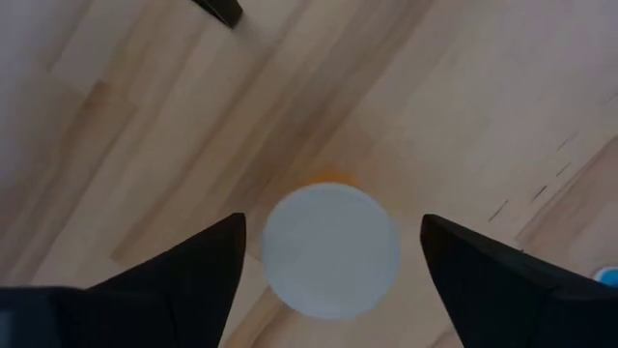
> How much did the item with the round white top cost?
I can't tell its price from the photo.
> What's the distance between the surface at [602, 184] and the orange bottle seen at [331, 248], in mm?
I get 152 millimeters.
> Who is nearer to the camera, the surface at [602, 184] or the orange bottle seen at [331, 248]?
The orange bottle seen at [331, 248], it seems.
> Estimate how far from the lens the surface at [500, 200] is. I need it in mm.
Close to 160 millimeters.
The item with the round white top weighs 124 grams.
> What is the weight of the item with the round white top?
It weighs 124 grams.
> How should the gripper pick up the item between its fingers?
Centre the fingers on either side of it, close them gently until they hold it firmly, and then lift straight up.
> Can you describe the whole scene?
The camera looks down at a pale wooden surface with a striped plank pattern. A round white lid sits near the bottom centre with a bit of orange showing behind it, between two dark gripper fingers. A dark object pokes in at the top edge, and a small part of something blue and white shows at the right edge.
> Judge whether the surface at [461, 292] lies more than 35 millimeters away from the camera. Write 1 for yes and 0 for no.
1
